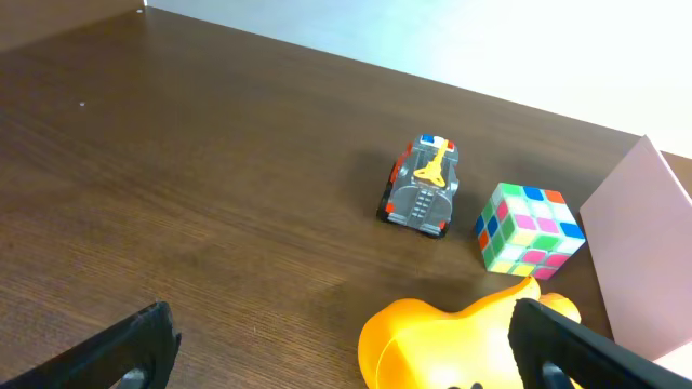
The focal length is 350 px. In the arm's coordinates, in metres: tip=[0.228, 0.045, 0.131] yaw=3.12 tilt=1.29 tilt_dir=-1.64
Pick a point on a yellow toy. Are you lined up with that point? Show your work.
Yellow toy: pixel (433, 340)
Going straight down, the gripper lands: below the picture
Error right in the picture ≈ 0.061 m
Error up in the picture ≈ 0.038 m
Picture right, in the arm's axes = (cos(yaw), sin(yaw)) = (cos(3.12), sin(3.12)) = (-1.000, 0.022)
Picture up, in the arm's axes = (-sin(yaw), cos(yaw)) = (-0.022, -1.000)
Move = error right × picture right + error up × picture up = 0.061 × (-1.000, 0.022) + 0.038 × (-0.022, -1.000) = (-0.062, -0.037) m
Goal = tip + move = (0.228, 0.045) + (-0.062, -0.037) = (0.166, 0.008) m
Length of the move = √((-0.062)² + (-0.037)²) = 0.072 m
Lined up (within 0.02 m)? 0.072 ≥ 0.02, so no
